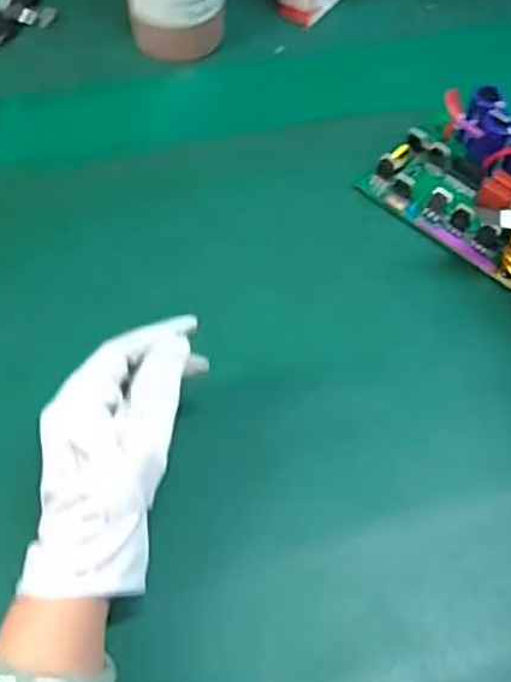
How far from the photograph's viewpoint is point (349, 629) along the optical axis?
0.42m

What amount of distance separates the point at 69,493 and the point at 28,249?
28.6 cm

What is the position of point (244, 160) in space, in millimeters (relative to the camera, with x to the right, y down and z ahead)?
(-9, -158, 596)

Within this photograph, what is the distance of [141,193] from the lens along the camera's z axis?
584 mm

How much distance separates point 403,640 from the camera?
0.41m

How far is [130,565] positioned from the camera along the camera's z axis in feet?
1.19

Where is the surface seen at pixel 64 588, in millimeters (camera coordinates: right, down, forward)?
(-93, 121, 344)

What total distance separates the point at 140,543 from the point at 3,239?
1.050 ft

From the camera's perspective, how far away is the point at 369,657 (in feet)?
1.32

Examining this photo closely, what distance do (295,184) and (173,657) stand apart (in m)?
0.38

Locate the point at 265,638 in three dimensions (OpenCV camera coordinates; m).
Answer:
(0.006, 0.177, 0.414)

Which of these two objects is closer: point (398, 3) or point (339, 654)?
point (339, 654)

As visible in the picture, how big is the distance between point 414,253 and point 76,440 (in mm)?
335

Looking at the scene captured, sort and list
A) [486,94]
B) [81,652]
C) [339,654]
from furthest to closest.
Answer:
[486,94]
[339,654]
[81,652]

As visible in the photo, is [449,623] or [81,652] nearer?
[81,652]

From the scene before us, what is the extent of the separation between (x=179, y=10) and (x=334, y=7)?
7.45 inches

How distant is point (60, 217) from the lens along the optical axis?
0.58 meters

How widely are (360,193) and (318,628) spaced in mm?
350

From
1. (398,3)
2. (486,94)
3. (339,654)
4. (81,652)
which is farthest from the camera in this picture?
(398,3)

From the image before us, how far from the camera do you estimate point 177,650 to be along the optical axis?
1.326 ft

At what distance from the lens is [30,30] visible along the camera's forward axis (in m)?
0.68

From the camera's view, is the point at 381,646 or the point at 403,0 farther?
the point at 403,0

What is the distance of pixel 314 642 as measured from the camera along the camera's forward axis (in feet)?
1.35
